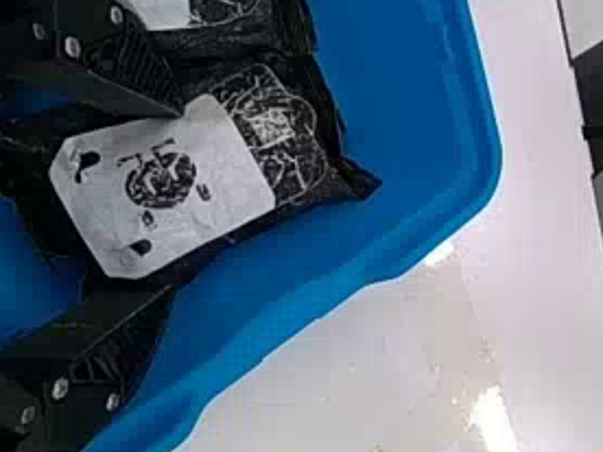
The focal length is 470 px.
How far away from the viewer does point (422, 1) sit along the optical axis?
0.18 meters

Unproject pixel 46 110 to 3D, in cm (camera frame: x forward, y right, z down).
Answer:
(16.9, -8.8, -4.0)

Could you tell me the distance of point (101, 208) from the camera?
0.15m

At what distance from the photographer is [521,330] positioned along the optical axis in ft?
1.12

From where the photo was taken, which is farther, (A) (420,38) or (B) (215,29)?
(A) (420,38)

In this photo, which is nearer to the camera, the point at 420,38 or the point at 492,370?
the point at 420,38

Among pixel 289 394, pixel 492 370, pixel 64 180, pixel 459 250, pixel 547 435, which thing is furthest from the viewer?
pixel 547 435

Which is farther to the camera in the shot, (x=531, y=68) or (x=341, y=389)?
(x=531, y=68)

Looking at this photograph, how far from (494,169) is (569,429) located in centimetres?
31.7

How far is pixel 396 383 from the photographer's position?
29.0 centimetres

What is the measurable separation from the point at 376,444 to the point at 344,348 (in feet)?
0.24

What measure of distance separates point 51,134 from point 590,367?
0.44m

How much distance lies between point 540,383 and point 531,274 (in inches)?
3.69

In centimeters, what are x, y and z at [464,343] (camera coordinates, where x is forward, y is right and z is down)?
(31.5, 11.1, 8.0)

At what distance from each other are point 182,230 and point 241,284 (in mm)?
33

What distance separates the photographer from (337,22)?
0.21 m

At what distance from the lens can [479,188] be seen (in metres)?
0.20

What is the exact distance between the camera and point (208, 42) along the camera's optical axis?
0.16m

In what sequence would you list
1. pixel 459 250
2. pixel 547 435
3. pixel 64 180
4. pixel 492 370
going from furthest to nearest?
pixel 547 435 → pixel 492 370 → pixel 459 250 → pixel 64 180

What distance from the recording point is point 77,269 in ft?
0.61

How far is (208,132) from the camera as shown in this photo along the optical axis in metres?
0.17

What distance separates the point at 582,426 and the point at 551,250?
0.18m

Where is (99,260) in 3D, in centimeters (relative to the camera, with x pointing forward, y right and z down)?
(15.6, -6.4, 1.1)
